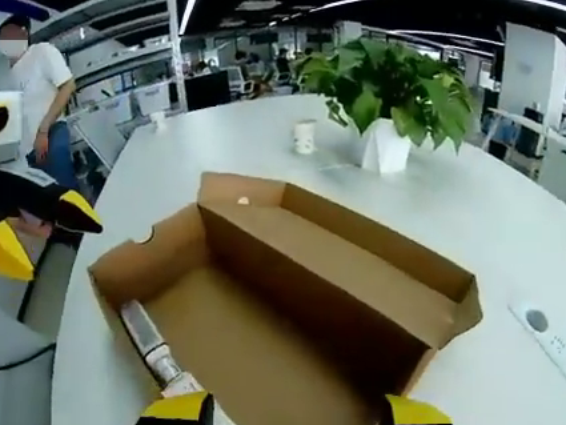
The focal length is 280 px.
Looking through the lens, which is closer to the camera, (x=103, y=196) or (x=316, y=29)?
(x=103, y=196)

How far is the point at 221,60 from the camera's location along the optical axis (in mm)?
4898

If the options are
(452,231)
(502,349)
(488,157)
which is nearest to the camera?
(502,349)

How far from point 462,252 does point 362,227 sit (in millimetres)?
173

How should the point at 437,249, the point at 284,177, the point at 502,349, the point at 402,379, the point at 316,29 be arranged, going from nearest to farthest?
1. the point at 402,379
2. the point at 502,349
3. the point at 437,249
4. the point at 284,177
5. the point at 316,29

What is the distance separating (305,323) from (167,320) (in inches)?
6.17

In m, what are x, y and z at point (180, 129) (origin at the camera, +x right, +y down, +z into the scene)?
(-0.415, -0.351, 1.070)

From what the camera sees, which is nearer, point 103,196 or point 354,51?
point 354,51

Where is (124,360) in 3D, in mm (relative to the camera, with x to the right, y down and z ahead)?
(-175, 150, 237)

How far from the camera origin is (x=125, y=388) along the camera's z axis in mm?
209

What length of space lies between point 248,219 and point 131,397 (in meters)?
0.23

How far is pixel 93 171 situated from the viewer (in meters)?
2.08

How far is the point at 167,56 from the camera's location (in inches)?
78.67

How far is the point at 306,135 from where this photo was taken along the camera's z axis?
2.220 ft

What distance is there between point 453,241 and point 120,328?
0.46 m

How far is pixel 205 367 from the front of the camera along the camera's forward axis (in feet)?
0.76

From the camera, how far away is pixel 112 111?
180.7 centimetres

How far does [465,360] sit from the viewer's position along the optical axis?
21.6cm

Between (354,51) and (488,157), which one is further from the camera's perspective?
(488,157)

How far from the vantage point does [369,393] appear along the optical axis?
199 mm

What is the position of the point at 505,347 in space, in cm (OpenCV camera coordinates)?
(25.4, 13.9, 21.7)

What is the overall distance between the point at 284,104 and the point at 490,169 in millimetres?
990

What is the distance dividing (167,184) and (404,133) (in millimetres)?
505
